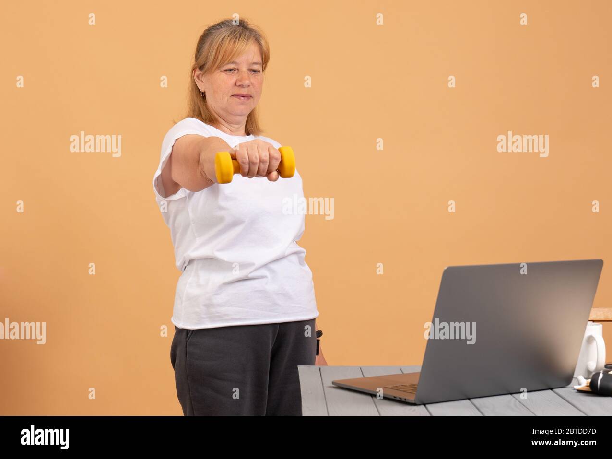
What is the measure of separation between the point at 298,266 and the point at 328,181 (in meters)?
1.42

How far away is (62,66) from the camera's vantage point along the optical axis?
279cm

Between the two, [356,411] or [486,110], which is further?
[486,110]

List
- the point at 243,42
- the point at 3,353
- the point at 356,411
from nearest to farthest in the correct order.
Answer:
1. the point at 356,411
2. the point at 243,42
3. the point at 3,353

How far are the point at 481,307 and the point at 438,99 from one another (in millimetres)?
1997

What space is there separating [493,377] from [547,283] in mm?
176

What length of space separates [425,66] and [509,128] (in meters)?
0.44

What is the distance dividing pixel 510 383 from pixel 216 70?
0.87 meters

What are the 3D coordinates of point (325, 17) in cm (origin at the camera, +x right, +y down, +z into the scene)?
(8, -89, 286)

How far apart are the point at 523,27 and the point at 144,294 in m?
1.96

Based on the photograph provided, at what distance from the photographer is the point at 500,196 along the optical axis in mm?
2911

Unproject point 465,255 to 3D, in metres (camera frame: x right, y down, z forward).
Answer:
(0.68, 0.11, 2.91)

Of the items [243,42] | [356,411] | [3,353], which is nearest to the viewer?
[356,411]

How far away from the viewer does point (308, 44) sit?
9.36ft

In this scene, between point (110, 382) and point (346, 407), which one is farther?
point (110, 382)

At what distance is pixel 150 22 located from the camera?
2.82 meters

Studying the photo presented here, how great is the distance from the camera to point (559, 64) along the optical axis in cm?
291

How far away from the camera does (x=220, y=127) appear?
1525 mm

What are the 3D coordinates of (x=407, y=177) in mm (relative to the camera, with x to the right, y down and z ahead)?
(432, -222, 2887)

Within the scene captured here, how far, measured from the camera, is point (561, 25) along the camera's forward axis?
2.91 meters

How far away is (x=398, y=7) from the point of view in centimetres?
289

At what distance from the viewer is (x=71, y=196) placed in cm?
278

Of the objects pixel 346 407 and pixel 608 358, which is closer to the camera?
pixel 346 407
